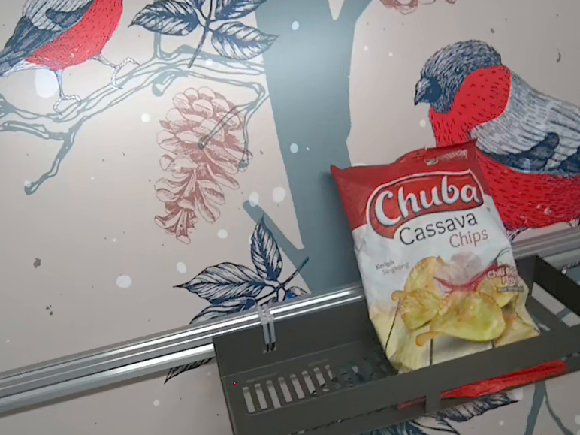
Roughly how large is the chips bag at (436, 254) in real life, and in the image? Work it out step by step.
Physical size ≈ 22.6 cm
Endpoints: (410, 153), (462, 354)
Size in pixels = sqrt((462 - 410)^2 + (354 - 153)^2) = 208 px
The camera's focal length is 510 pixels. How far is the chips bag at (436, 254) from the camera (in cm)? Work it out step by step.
Depth = focal length * physical size / size in pixels = 510 * 22.6 / 208 = 55.4 cm
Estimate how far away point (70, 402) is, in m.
0.62
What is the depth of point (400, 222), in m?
0.56
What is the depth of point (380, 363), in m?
0.57
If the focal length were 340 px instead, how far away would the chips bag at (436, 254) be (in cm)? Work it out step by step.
Depth = focal length * physical size / size in pixels = 340 * 22.6 / 208 = 36.9 cm
